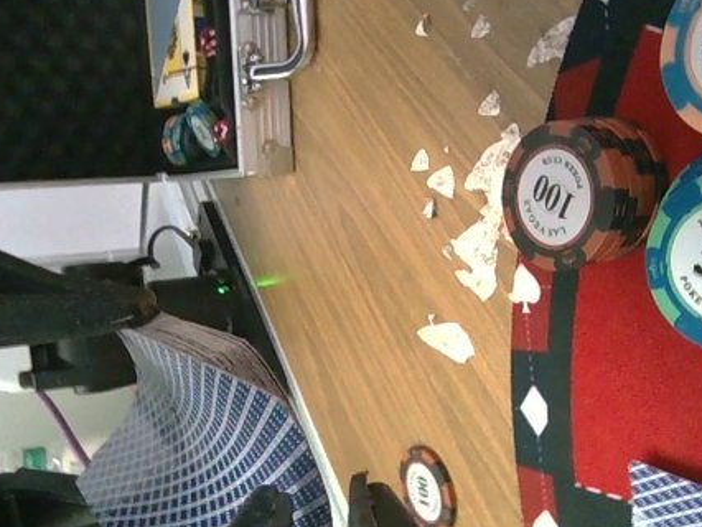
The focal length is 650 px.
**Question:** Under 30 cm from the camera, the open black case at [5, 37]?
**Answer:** no

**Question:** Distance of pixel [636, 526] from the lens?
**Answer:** 18.2 cm

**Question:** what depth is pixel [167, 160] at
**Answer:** 52.5 cm

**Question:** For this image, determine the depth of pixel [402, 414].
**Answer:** 30.0 cm

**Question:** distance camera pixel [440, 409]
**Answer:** 27.2 cm

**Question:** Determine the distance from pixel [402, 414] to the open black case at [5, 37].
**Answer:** 40.2 cm

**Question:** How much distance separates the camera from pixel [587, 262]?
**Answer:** 17.0 cm

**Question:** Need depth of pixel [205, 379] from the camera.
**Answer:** 12.0 cm

